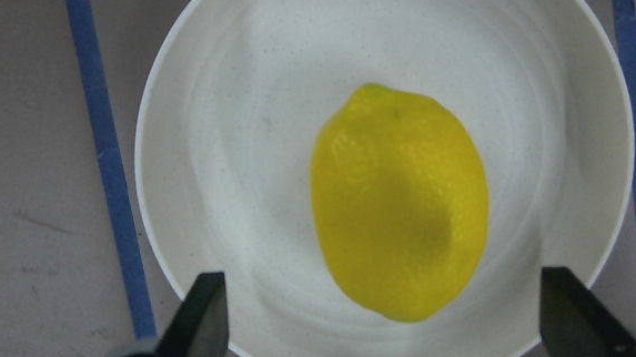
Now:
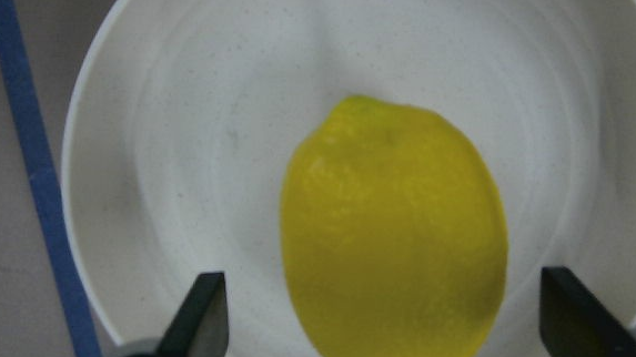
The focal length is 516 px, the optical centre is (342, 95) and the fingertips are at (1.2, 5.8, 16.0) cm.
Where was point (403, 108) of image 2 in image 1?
[407, 93]
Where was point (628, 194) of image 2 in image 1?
[589, 171]
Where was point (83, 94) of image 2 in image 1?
[154, 84]
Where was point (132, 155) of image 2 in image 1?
[186, 136]
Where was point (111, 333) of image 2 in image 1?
[169, 279]
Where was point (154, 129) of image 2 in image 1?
[204, 115]
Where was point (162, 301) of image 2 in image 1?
[207, 257]
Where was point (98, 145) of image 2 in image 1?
[161, 126]
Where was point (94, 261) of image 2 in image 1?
[156, 220]
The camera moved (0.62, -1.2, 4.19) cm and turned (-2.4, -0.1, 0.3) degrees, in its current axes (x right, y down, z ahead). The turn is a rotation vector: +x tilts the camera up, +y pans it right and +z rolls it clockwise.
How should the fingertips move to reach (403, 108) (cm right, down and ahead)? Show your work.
Same point in image 1: (407, 93)
Lens distortion: small
Corrected for the turn = (407, 93) rotated by (2.4, 0.1, -0.3) degrees = (408, 71)
Disparity in y = 71 - 108 = -37 px
Pixels from centre = 71 - 95 = -24 px
Depth = (focal length × move down - pixels from centre × move ahead) / disparity = (516 × (-1.2) - (-24) × 4.19) / (-37) = (-619.2 - (-100.56)) / (-37) = -518.64 / (-37) = 14.0 cm
Right of the camera = (x - centre x) × depth / focal length = (403 - 342) × 14.0 / 516 = 1.7 cm
Down from the camera = (y - centre y) × depth / focal length = (108 - 95) × 14.0 / 516 = 0.4 cm
Offset = (right, down, depth) - fingertips = (1.7, 0.4, 14.0) - (1.2, 5.8, 16.0) = (0.5, -5.4, -2.0) cm
Between the fingers? no
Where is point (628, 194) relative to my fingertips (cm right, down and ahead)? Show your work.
Same point in image 1: (589, 171)
Lens distortion: small
Corrected for the turn = (589, 171) rotated by (2.4, 0.1, -0.3) degrees = (589, 148)
Disparity in y = 148 - 194 = -46 px
Pixels from centre = 148 - 95 = 53 px
Depth = (focal length × move down - pixels from centre × move ahead) / disparity = (516 × (-1.2) - 53 × 4.19) / (-46) = (-619.2 - 222.07) / (-46) = -841.27 / (-46) = 18.3 cm
Right of the camera = (x - centre x) × depth / focal length = (628 - 342) × 18.3 / 516 = 10.1 cm
Down from the camera = (y - centre y) × depth / focal length = (194 - 95) × 18.3 / 516 = 3.5 cm
Offset = (right, down, depth) - fingertips = (10.1, 3.5, 18.3) - (1.2, 5.8, 16.0) = (8.9, -2.3, 2.3) cm
Between the fingers? no
